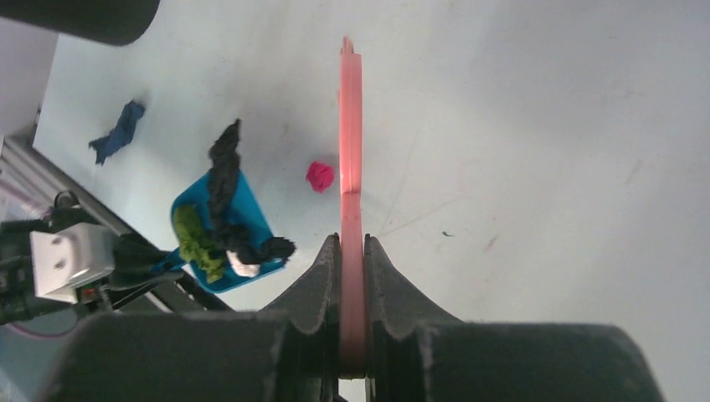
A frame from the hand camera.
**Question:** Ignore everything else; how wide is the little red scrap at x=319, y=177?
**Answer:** Something like 35 mm.

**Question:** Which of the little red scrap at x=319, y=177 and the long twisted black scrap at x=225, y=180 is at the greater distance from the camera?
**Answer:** The little red scrap is more distant.

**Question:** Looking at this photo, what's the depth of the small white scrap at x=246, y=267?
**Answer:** 361 mm, roughly.

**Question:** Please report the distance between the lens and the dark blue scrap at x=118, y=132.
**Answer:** Depth: 554 mm.

